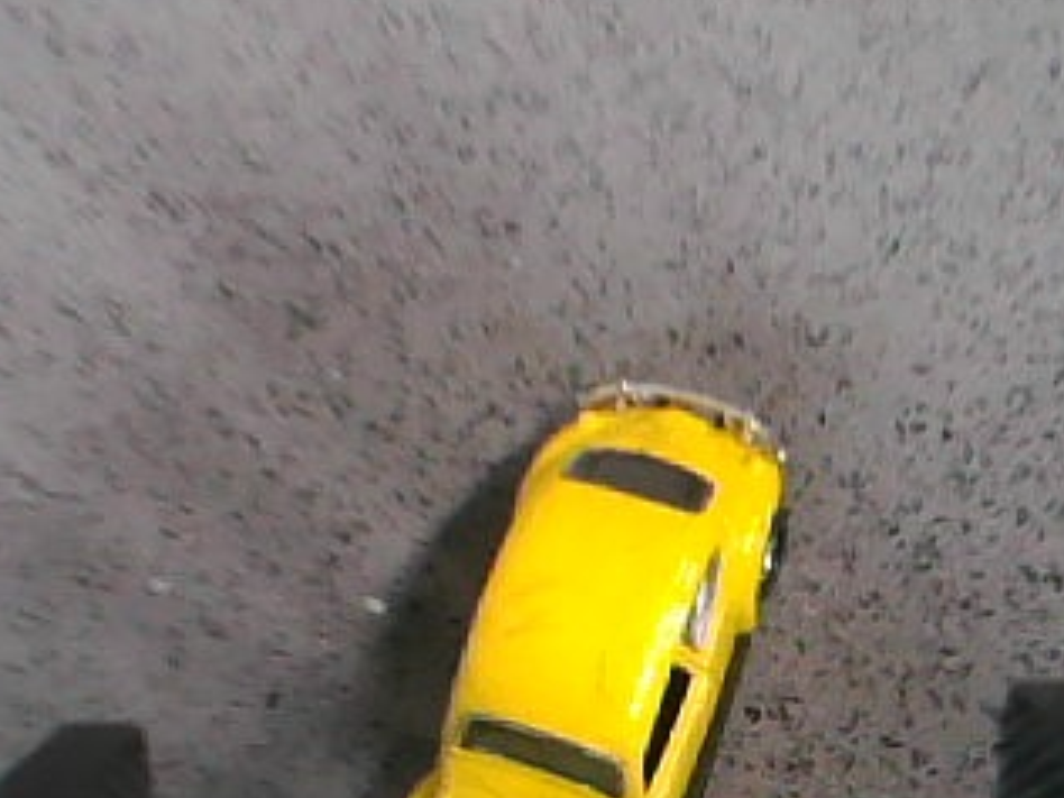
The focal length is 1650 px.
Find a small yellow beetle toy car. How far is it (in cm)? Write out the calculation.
Location: (584, 712)
Opposite edges: (458, 665), (704, 747)
Apparent size = √((704 − 458)² + (747 − 665)²) = 259 px
True size ≈ 4.5 cm
Depth = focal length × true size ÷ apparent size = 1650 × 4.5 ÷ 259 = 28.7 cm
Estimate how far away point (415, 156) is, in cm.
37.3
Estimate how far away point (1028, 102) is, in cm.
34.7
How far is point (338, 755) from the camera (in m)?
0.33
